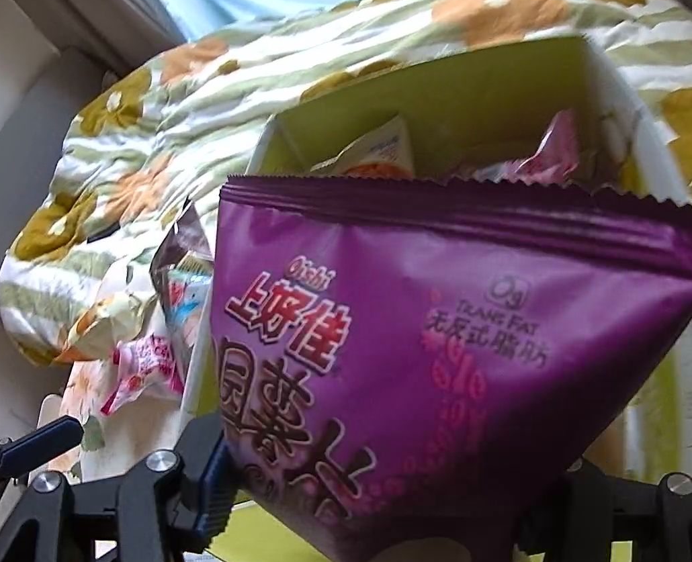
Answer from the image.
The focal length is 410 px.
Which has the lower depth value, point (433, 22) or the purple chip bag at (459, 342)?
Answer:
The purple chip bag at (459, 342)
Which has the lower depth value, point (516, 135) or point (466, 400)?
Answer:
Point (466, 400)
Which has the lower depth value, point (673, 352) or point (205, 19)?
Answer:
Point (673, 352)
